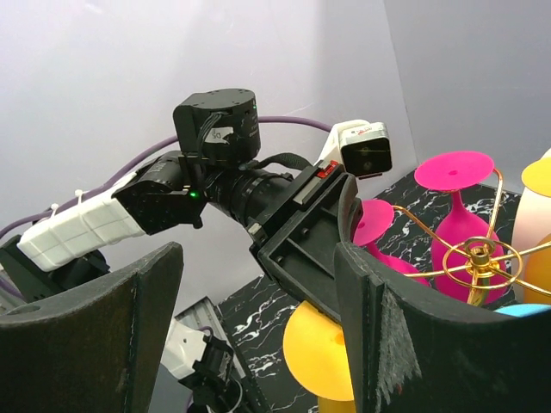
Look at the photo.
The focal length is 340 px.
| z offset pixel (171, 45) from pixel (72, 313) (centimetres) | 59.7 |
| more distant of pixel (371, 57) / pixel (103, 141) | pixel (371, 57) |
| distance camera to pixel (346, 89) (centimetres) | 85.7 |
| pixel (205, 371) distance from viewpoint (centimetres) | 51.8 |
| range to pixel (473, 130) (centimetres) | 81.3 |
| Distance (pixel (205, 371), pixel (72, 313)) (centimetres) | 50.8 |
